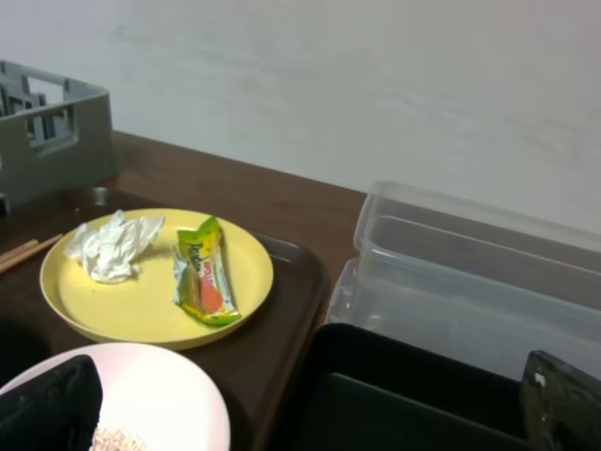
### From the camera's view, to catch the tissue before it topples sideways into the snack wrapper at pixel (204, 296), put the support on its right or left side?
Right.

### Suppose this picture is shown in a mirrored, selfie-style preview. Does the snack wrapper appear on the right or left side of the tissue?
Left.

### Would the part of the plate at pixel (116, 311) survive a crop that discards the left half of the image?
No.

